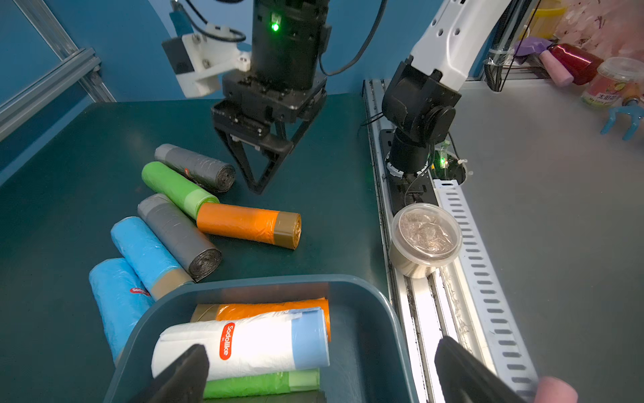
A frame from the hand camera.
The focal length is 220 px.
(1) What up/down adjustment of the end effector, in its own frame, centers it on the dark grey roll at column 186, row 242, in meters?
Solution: 0.072 m down
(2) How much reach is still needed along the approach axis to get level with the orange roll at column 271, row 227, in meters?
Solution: 0.202 m
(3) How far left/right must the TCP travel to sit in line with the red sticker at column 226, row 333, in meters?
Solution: 0.074 m left
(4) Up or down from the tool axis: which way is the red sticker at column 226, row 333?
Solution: down
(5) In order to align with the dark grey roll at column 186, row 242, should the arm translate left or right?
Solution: left
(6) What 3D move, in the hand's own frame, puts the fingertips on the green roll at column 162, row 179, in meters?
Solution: 0.249 m left; 0.027 m down; 0.284 m forward
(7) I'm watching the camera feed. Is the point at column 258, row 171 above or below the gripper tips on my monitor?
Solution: above
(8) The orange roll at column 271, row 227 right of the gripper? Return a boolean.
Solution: false
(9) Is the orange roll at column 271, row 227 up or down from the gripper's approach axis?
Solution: down
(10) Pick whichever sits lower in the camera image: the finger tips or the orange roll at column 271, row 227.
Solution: the finger tips
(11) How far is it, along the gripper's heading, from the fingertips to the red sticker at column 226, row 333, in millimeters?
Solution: 62 mm
